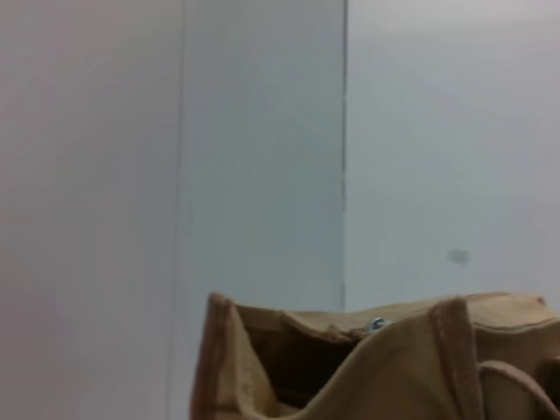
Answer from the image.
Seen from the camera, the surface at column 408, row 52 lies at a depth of 103.4 cm.
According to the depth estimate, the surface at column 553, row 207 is 88.5 cm from the camera.
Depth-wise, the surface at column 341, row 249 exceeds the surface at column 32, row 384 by 61.2 cm.
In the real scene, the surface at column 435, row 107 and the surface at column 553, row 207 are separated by 27.1 cm, point to point.
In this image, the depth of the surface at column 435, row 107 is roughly 99.7 cm.
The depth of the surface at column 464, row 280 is 94.1 cm.
